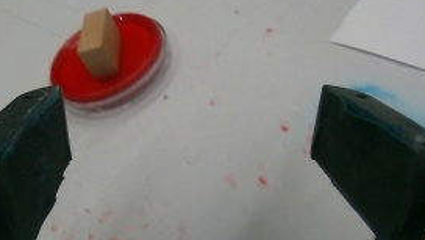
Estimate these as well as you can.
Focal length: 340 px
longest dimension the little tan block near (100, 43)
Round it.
Approx. 0.04 metres
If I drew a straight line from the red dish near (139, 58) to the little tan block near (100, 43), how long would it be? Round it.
Approx. 0.03 metres
